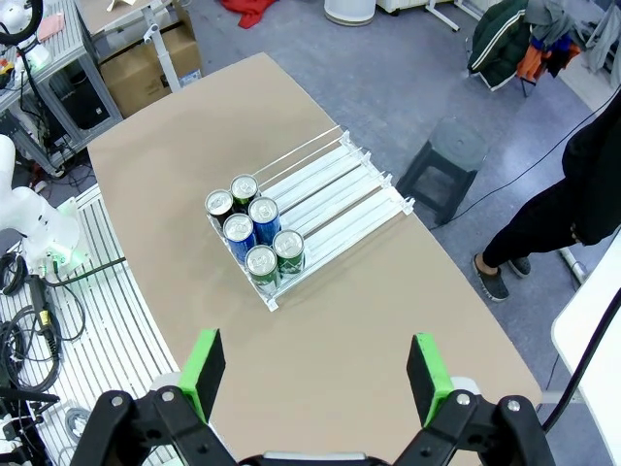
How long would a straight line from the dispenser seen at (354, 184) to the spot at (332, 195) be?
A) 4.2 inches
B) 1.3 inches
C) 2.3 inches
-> C)
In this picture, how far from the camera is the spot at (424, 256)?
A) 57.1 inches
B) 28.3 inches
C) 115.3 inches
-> B)
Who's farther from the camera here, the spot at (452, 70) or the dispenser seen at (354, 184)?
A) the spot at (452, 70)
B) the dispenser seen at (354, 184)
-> A)
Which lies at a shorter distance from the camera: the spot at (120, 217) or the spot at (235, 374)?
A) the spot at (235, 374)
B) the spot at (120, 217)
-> A)
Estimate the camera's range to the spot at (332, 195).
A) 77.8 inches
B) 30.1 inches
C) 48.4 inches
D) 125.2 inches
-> B)
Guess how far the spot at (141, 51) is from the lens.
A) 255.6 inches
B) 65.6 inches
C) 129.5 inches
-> B)
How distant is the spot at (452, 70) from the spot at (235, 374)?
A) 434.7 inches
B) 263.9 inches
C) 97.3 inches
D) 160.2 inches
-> C)
